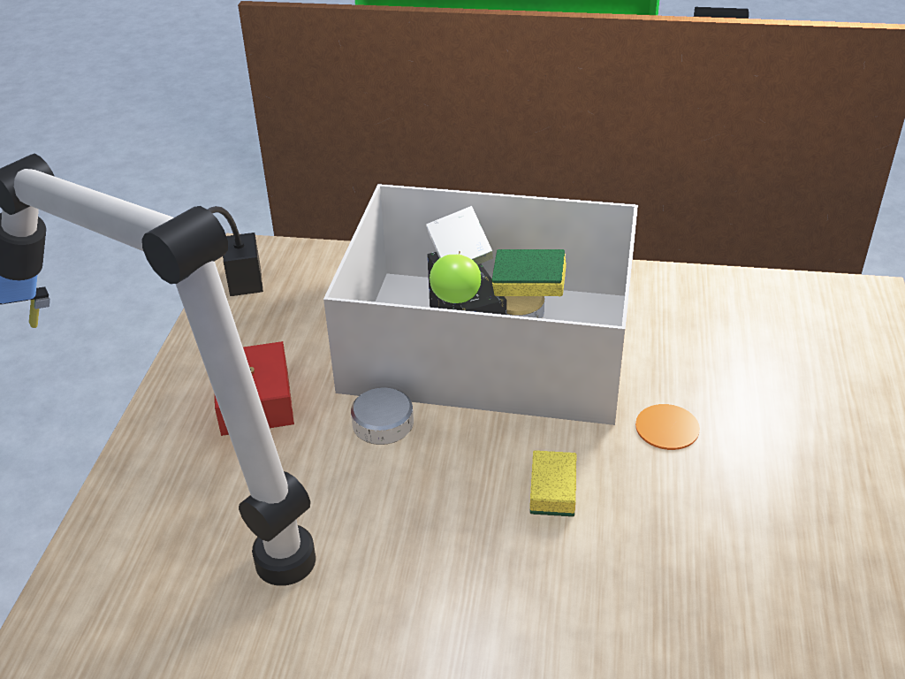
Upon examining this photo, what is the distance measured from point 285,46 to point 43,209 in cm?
77.8

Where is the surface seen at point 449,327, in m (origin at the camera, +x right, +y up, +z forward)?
(-0.004, 0.016, 1.378)

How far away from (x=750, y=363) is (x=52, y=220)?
2670 mm

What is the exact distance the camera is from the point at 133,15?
4837 mm

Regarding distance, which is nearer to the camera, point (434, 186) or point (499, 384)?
point (499, 384)

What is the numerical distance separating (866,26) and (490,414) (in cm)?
90.8

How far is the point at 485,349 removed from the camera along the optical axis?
4.562ft

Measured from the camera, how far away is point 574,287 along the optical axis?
5.457ft

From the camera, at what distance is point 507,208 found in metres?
1.59

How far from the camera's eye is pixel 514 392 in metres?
1.43

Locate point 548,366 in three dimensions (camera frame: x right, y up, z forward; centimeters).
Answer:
(12.8, -3.6, 138.8)

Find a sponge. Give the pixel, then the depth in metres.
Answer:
(553, 484), 1.311 metres

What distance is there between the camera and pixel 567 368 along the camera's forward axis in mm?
1384

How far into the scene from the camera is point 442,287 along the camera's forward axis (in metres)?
1.44

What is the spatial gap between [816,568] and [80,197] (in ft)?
3.11

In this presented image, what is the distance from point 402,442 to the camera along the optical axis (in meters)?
1.42

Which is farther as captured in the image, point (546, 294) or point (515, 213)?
point (515, 213)

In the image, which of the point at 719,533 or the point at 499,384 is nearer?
the point at 719,533
